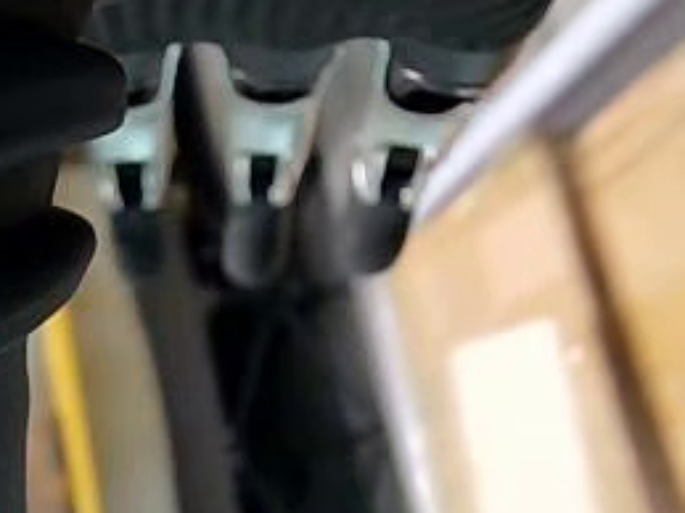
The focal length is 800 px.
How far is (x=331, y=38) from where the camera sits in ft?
0.35

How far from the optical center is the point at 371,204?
16.2 cm

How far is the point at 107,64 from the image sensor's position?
0.07 meters

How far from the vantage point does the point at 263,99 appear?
146 mm

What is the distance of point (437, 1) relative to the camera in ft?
0.34
